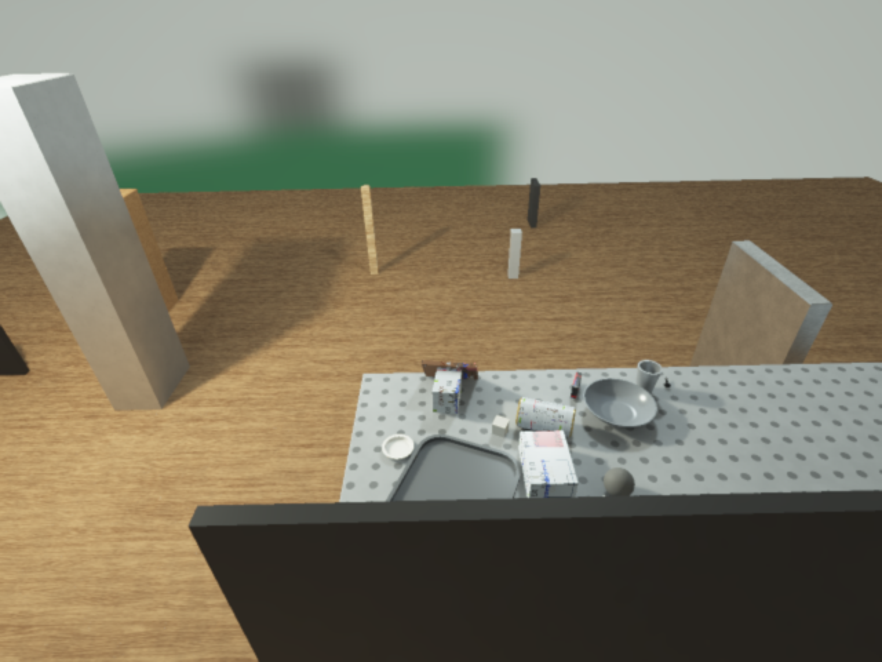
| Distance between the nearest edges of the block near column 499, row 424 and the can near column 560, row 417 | 1.4 centimeters |
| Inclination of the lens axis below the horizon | 34 deg |
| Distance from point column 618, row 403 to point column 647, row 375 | 9.2 centimeters |
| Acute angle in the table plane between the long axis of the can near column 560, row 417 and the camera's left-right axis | 18 deg |
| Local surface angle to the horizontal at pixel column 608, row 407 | 1 deg |
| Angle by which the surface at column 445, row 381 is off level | 0 deg |
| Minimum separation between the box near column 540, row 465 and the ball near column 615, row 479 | 5.7 centimeters |
